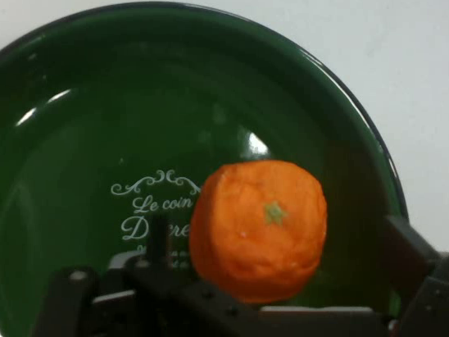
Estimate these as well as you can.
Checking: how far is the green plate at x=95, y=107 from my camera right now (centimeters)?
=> 26.1 centimeters
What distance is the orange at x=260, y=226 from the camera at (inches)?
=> 7.6 inches
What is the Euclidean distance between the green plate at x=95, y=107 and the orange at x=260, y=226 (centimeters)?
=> 11.4 centimeters
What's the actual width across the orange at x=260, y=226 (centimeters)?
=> 6.0 centimeters
